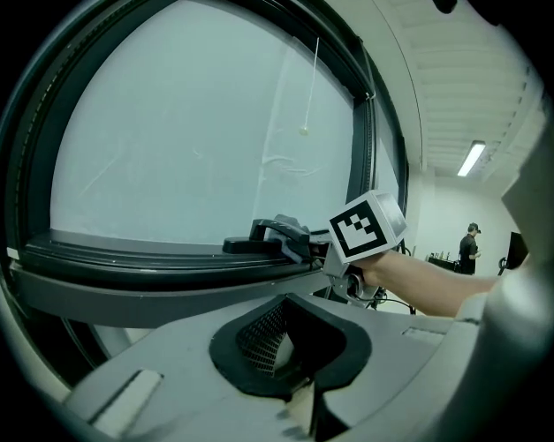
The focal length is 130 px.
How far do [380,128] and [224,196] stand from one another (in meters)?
1.264

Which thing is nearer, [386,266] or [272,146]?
[386,266]

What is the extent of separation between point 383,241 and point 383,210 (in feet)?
0.107

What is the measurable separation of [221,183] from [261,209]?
9.8 cm

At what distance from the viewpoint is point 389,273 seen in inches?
5.16

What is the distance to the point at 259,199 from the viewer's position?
279 mm

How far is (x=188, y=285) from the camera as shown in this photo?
0.143 metres

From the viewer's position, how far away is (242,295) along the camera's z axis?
0.197 meters

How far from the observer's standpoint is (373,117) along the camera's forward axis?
0.422m

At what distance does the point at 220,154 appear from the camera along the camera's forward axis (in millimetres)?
217

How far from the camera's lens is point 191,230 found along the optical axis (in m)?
0.208

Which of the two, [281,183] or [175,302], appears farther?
[281,183]

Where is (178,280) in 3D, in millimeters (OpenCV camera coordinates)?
(-120, 71, 133)

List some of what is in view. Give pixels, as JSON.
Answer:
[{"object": "person", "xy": [470, 247]}]

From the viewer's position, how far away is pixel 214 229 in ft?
0.762

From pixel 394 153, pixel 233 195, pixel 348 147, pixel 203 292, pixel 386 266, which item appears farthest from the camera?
pixel 394 153

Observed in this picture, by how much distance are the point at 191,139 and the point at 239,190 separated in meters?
0.125

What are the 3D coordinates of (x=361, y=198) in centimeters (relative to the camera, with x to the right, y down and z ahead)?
(9.3, -2.5, 13.1)
